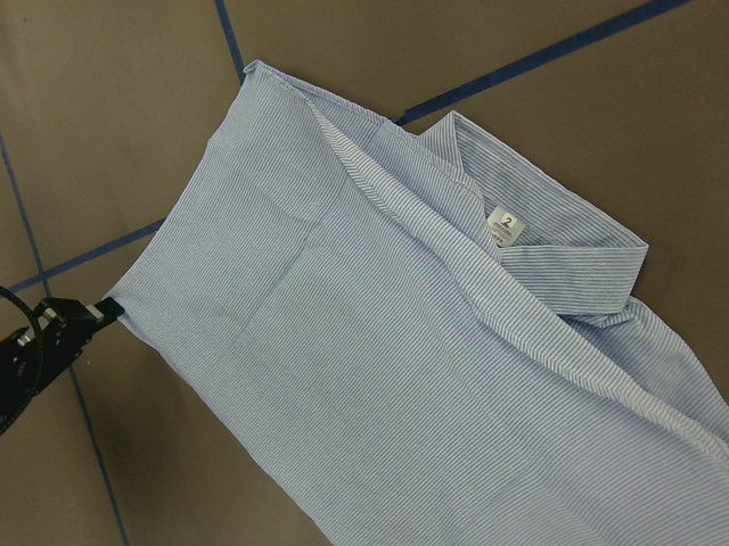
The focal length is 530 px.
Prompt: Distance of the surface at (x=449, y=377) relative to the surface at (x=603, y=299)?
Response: 127 mm

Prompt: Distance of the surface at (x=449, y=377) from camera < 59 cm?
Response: Yep

